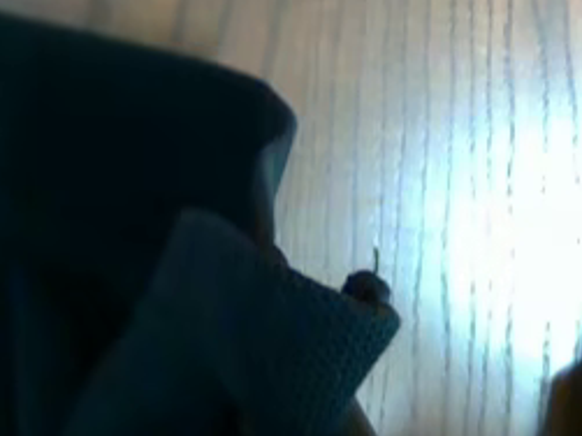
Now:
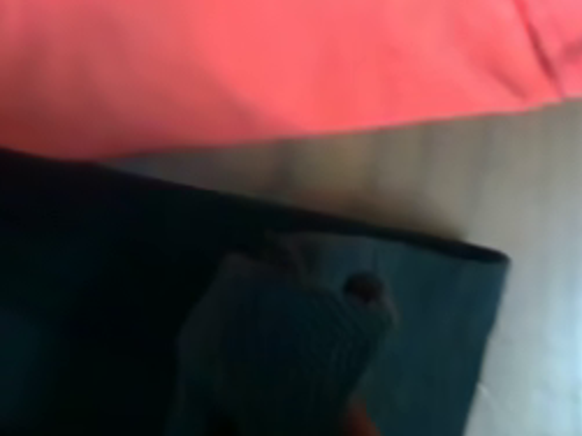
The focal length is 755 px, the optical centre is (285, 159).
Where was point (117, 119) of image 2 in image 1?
out of view
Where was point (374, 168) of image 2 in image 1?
[184, 1]
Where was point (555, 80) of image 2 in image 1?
out of view
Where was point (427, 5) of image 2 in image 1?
out of view
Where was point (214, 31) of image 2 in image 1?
out of view
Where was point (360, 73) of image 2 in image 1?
out of view
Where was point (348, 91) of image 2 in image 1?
out of view
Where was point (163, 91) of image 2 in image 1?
out of view
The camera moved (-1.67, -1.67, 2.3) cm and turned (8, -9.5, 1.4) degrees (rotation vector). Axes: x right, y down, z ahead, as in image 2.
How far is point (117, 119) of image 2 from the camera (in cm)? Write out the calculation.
In image 1: out of view, so can't triangulate
Depth by eye: about 20.1 cm
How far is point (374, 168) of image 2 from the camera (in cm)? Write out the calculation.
In image 1: (184, 1)
Lens distortion: small
With the camera's turn undone = (184, 1) rotated by (-8, 9.5, -1.4) degrees = (308, 111)
Parallax in x = 308 - 374 = -66 px
Pixels from centre = 308 - 285 = 23 px
Depth = (focal length * move right - pixels from centre * move ahead) / parallax = (755 * (-1.67) - 23 * 2.3) / (-66) = (-1260.85 - 52.9) / (-66) = -1313.75 / (-66) = 19.9 cm
